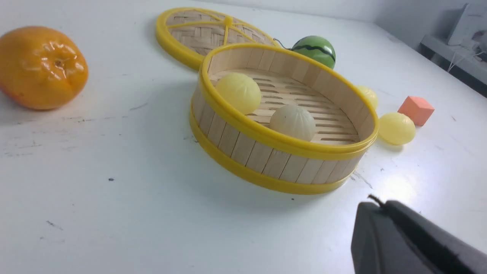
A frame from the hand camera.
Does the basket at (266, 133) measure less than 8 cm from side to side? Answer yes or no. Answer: No
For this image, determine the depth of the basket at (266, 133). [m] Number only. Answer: 0.326
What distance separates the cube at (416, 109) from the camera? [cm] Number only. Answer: 56.9
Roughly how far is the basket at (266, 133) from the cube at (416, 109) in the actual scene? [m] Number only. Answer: 0.360
